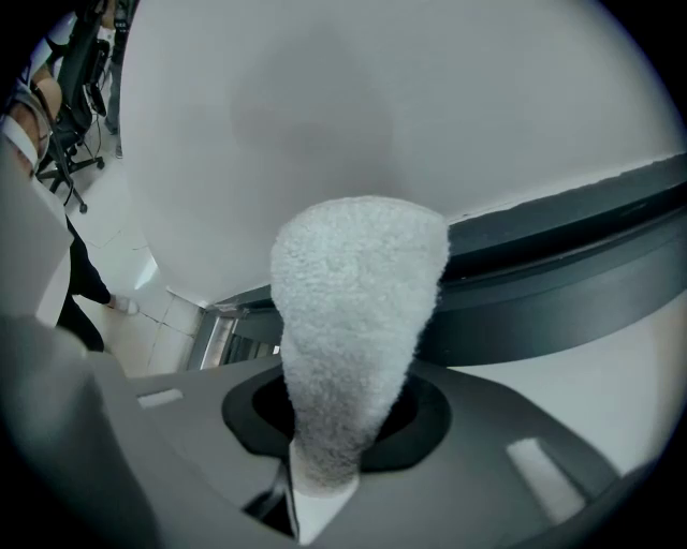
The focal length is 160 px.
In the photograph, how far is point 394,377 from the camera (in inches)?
2.44

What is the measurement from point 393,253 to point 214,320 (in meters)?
1.116

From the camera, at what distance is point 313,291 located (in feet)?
0.203

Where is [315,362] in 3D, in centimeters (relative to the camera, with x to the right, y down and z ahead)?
(-1.2, 3.7, 6.1)

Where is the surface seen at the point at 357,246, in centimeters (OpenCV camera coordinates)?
(0.5, -1.0, 6.1)

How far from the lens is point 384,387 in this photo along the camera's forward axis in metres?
0.061

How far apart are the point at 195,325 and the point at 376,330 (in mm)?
1246

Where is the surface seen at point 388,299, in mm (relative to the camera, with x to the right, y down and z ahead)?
(17, 10, 60)

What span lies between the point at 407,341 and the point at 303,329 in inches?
1.70

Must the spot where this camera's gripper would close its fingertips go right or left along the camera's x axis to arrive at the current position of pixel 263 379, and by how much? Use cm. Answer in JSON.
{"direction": "left", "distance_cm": 3.0}

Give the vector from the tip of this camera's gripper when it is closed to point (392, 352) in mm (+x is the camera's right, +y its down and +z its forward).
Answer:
(26, -21, -47)

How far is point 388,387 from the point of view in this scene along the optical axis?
0.061 m

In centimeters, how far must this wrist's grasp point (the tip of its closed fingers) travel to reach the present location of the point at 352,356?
5.3

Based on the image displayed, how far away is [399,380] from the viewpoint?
0.064 m

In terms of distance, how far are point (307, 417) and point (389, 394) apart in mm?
41

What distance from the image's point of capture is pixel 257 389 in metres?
0.056

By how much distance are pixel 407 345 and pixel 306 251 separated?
0.186 ft

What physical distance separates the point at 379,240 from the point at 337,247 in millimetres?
16

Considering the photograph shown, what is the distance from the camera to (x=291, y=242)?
0.064 meters

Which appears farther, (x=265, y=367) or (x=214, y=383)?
(x=265, y=367)

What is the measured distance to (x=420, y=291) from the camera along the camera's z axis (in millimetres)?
62

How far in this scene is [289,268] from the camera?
65 mm
